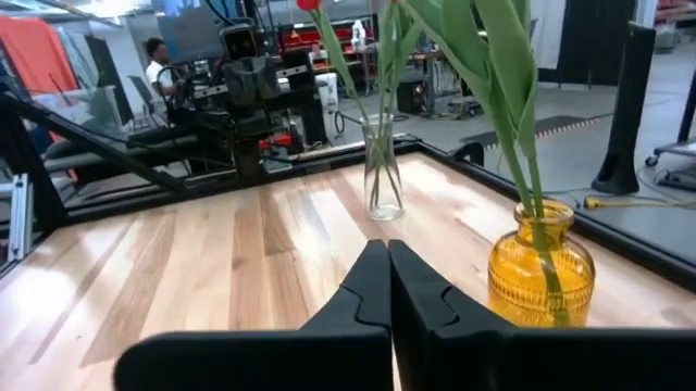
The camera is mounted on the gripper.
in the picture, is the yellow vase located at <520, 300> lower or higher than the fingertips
The yellow vase located at <520, 300> is lower in the picture.

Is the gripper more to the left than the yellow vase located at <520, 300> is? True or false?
true

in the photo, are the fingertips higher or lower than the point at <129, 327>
The fingertips are higher in the photo.

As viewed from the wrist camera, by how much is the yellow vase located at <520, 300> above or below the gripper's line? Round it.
Go 8 centimeters down.

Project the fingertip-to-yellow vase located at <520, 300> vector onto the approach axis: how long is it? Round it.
About 9 centimeters, forward only.

